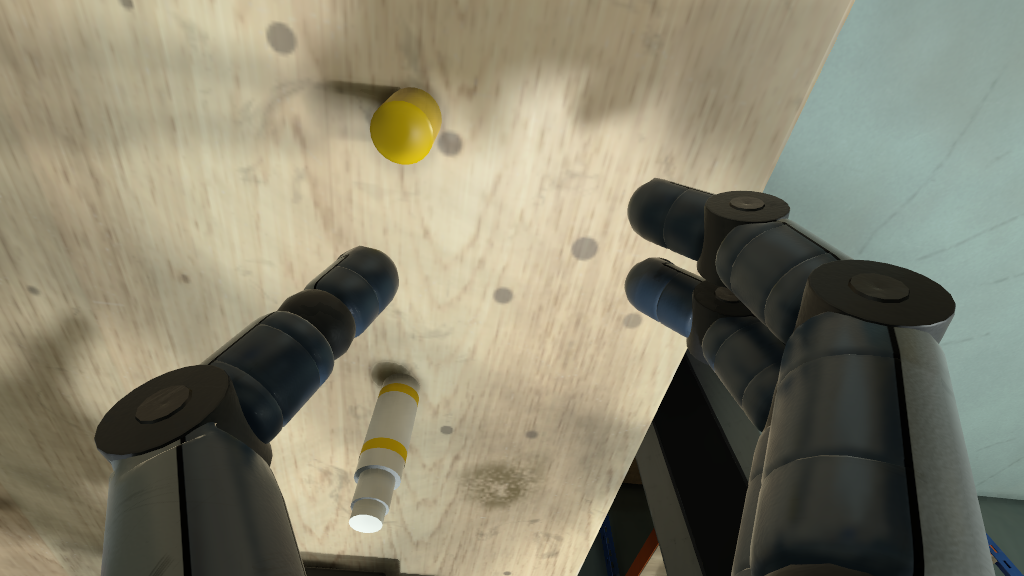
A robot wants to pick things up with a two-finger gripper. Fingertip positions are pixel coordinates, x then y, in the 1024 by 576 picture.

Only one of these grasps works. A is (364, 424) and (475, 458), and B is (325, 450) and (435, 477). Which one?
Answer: B

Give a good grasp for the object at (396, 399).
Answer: [[336, 457], [423, 473]]

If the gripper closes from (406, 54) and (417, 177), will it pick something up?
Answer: Yes

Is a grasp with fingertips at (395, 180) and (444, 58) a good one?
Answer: Yes

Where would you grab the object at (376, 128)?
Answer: [[364, 81], [454, 154]]

